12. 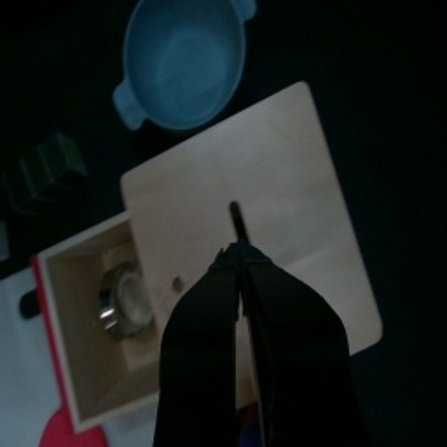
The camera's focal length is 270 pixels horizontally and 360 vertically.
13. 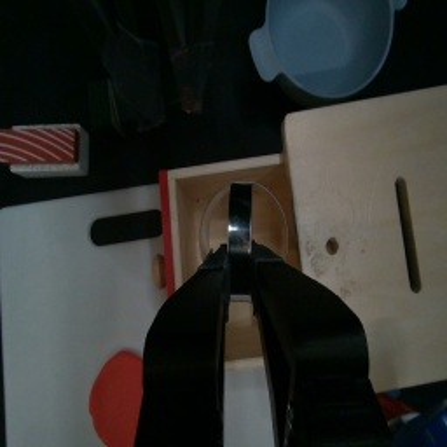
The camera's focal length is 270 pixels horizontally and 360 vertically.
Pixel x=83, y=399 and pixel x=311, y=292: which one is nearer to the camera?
Looks like pixel x=311, y=292.
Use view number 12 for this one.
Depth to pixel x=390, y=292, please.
I'd estimate 27 cm.
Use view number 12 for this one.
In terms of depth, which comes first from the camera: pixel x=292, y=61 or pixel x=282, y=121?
Pixel x=282, y=121 sits closer.
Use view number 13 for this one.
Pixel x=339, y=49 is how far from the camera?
That's 30 cm.
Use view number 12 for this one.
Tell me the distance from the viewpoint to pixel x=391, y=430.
Around 26 cm.
